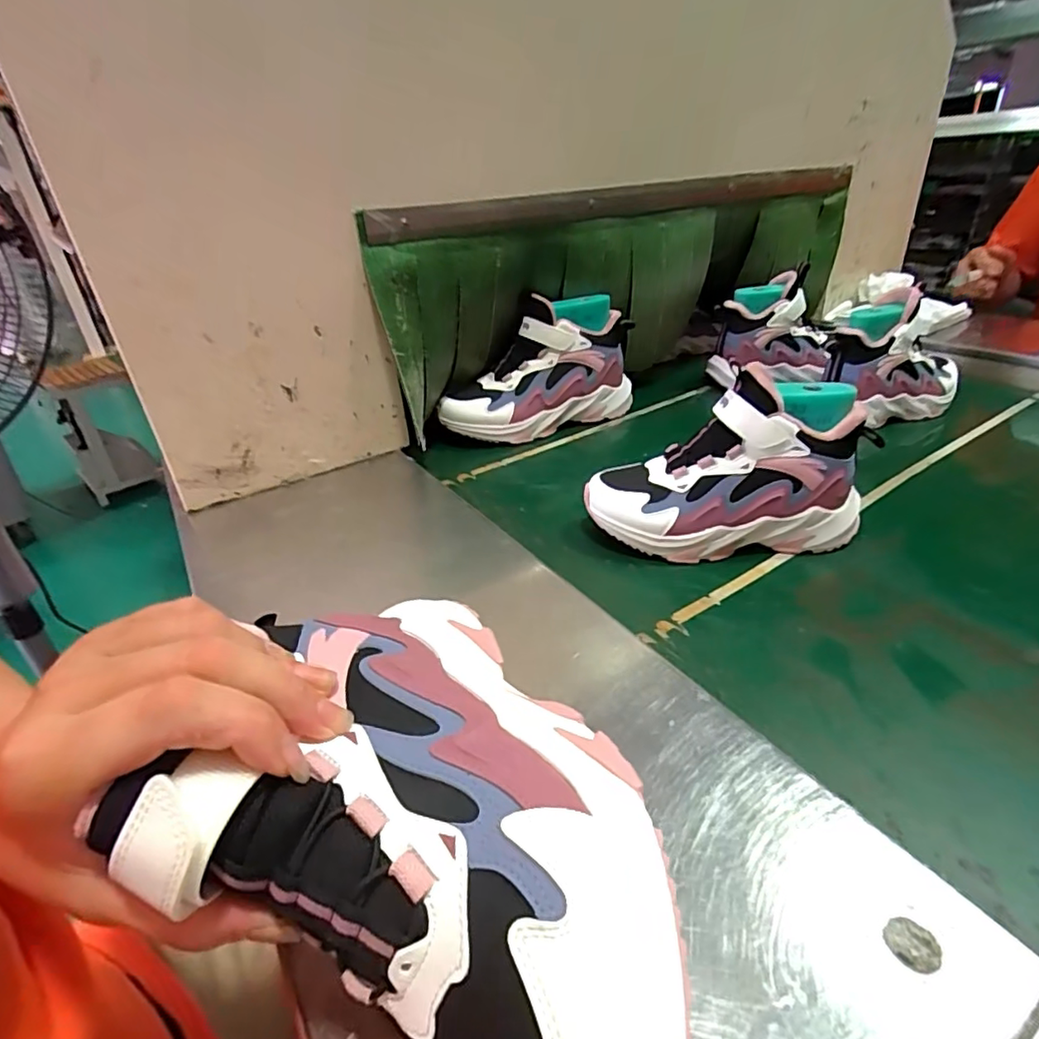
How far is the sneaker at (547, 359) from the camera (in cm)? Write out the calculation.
Opposite edges: (437, 403), (632, 402)
Physical size parallel to the image plane: about 24.6 cm
Size in the image = sqrt((632 - 437)^2 + (403 - 402)^2) = 195 px
Focal length: about 580 px
Depth = focal length * physical size / size in the image = 580 * 24.6 / 195 = 73.2 cm
